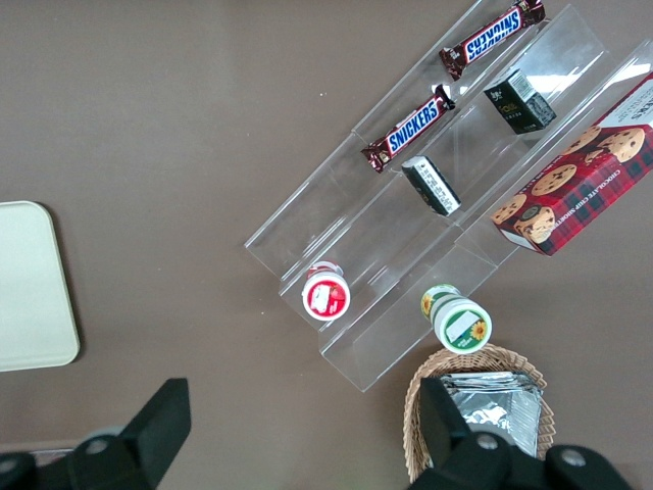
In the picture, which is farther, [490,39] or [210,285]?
[210,285]

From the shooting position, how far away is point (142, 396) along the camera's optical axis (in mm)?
646

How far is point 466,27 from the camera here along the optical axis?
1.843 feet

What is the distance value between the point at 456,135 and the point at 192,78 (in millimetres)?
380

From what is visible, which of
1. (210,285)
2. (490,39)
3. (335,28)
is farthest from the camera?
(210,285)

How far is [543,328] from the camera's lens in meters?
0.638

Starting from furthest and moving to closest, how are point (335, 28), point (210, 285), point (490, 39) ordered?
point (210, 285), point (335, 28), point (490, 39)

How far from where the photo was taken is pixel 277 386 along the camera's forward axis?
0.644 m

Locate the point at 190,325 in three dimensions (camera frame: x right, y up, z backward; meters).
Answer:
(-0.220, -0.128, -0.625)

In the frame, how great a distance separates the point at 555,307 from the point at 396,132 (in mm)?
383

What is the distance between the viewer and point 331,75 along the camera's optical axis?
56.9cm

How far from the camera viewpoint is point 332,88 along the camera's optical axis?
573 millimetres

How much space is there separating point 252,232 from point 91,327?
289 millimetres

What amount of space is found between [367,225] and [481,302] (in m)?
0.215

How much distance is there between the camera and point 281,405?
0.649 meters

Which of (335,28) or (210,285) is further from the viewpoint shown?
(210,285)

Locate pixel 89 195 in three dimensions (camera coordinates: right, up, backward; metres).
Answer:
(-0.351, 0.067, -0.587)

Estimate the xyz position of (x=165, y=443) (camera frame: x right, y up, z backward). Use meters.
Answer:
(-0.050, -0.060, -0.122)

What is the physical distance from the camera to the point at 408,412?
1.951ft

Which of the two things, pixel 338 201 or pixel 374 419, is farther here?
pixel 374 419

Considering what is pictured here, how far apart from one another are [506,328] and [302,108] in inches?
17.94

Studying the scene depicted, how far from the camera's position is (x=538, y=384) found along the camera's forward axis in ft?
1.929

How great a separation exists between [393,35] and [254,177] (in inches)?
10.91
